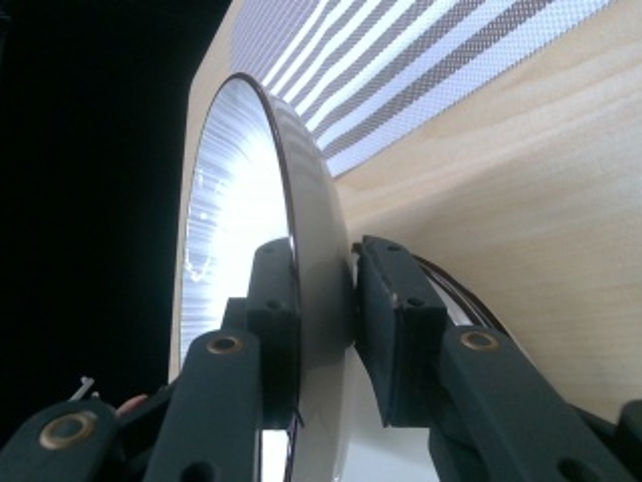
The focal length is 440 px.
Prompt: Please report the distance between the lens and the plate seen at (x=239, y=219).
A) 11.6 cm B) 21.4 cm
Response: B

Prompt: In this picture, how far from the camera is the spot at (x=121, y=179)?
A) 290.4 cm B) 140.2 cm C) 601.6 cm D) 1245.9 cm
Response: B

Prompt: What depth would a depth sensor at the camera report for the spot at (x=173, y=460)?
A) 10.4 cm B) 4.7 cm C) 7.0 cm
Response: B

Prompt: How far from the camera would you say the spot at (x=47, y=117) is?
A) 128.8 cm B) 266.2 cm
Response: A

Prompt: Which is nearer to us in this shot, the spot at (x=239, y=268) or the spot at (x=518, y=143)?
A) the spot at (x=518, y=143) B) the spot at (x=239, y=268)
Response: A

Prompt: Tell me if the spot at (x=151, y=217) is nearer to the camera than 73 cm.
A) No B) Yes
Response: A

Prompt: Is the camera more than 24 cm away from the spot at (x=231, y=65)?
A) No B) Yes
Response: B

